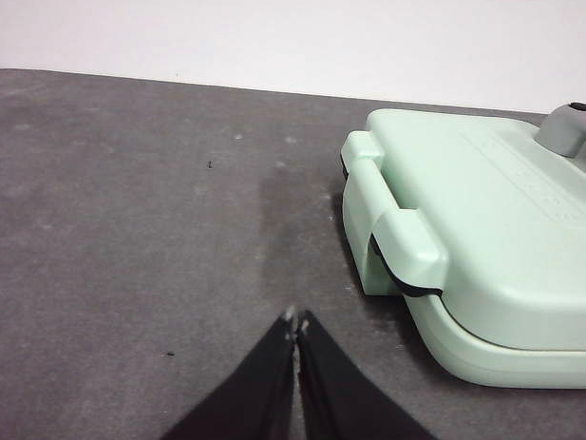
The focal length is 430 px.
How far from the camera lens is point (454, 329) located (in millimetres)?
215

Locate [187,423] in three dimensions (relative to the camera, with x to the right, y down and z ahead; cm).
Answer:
(-1.7, 3.4, 7.2)

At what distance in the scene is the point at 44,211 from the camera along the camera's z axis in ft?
1.146

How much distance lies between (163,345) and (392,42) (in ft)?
1.946

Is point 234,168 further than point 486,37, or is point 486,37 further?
point 486,37

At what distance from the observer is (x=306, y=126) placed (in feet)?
1.887

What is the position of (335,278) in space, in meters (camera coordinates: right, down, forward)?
(0.032, 0.044, 0.320)

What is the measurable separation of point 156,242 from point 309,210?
0.455 feet

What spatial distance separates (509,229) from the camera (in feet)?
0.773

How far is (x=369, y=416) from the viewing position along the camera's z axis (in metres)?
0.071

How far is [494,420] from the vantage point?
0.236 metres

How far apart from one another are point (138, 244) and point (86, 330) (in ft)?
0.279

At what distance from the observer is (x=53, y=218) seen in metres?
0.343

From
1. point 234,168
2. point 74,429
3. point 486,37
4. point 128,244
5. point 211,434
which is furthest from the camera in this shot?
point 486,37

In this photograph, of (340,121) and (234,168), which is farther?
(340,121)

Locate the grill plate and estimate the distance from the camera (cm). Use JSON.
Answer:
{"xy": [481, 230], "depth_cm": 23.2}

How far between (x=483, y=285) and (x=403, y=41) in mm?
571

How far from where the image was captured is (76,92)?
0.584m
